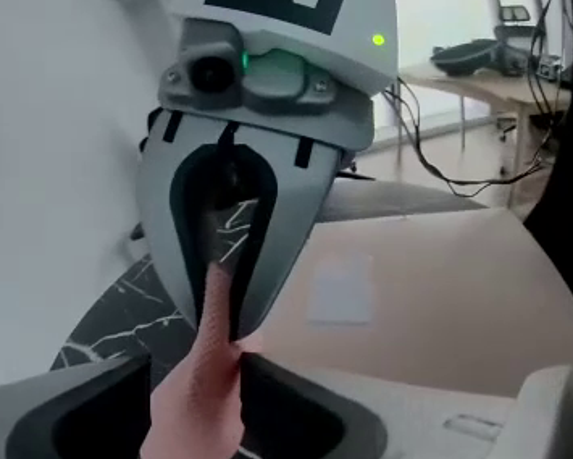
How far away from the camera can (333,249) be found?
309mm

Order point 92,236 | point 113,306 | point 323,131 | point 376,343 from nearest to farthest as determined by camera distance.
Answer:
point 323,131 < point 376,343 < point 113,306 < point 92,236

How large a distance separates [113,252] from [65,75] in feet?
2.690

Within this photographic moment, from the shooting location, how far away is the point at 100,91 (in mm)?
874

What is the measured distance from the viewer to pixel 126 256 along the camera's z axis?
0.849 metres

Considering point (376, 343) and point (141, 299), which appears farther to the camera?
point (141, 299)

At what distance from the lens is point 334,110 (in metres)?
0.121

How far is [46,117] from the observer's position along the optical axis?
531mm

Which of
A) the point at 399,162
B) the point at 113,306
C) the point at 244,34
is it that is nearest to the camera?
the point at 244,34

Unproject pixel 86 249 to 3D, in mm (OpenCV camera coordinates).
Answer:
(-667, 71, 638)

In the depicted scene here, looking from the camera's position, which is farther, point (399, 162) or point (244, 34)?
point (399, 162)

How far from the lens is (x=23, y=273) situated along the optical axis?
1.259 ft

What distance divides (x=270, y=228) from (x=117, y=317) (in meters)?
0.401

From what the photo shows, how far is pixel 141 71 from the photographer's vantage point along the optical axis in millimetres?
1334

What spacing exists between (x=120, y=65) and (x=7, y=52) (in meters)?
0.838

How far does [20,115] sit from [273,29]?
0.912m

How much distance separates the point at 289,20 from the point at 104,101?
1305mm

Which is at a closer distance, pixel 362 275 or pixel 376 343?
pixel 376 343

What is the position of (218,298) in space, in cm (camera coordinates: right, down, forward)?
(-3.2, 3.4, 11.4)

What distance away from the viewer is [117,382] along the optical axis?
0.051 m

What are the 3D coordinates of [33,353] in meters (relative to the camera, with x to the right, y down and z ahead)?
(-0.608, 0.332, 0.353)

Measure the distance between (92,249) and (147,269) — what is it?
0.430m

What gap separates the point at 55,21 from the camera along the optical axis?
572 millimetres
